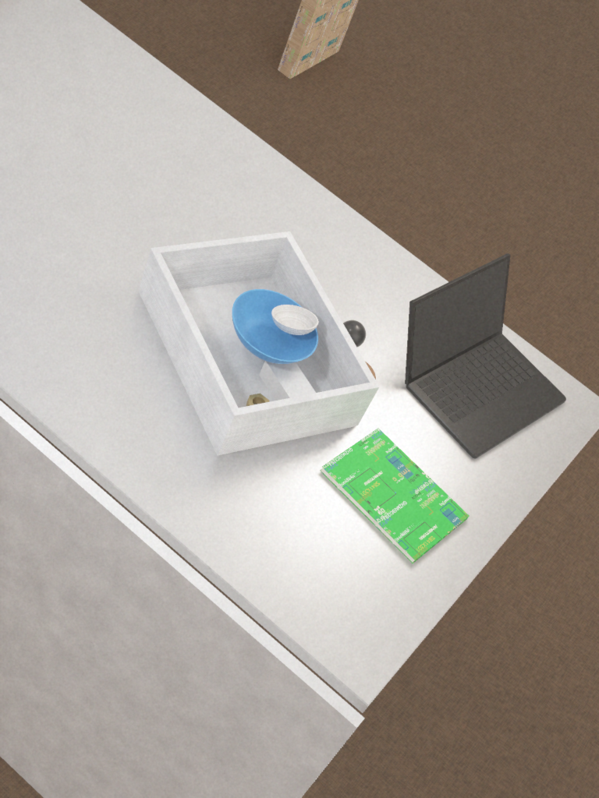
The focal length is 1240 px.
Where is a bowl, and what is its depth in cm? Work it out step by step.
Position in the image: (294, 319)
Opposite edges: (272, 315), (317, 324)
Span in pixels = sqrt((317 - 272)^2 + (324 - 315)^2) = 46 px
Real span ≈ 8.7 cm
Distance from the camera = focal length * real span / span in pixels = 1240 * 8.7 / 46 = 234.5 cm
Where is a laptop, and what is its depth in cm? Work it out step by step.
Position in the image: (473, 361)
Opposite edges: (441, 286), (513, 434)
Span in pixels = sqrt((513 - 441)^2 + (434 - 286)^2) = 165 px
Real span ≈ 32.8 cm
Distance from the camera = focal length * real span / span in pixels = 1240 * 32.8 / 165 = 246.5 cm
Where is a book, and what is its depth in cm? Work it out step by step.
Position in the image: (395, 494)
Opposite edges: (349, 447), (441, 539)
Span in pixels = sqrt((441 - 349)^2 + (539 - 447)^2) = 130 px
Real span ≈ 24.0 cm
Distance from the camera = focal length * real span / span in pixels = 1240 * 24.0 / 130 = 228.9 cm
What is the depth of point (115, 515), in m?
1.824
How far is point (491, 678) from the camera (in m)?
3.073
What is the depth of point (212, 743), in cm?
200.4
